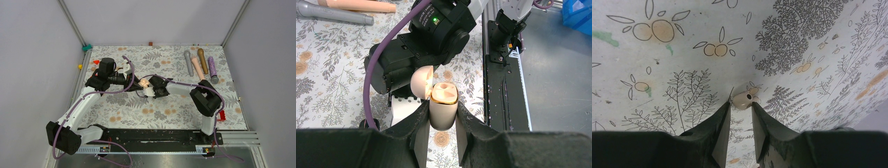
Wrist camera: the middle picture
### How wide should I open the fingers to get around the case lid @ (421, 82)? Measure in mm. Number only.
16

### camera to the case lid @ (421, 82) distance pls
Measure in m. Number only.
0.114

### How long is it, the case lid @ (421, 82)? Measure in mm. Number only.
26

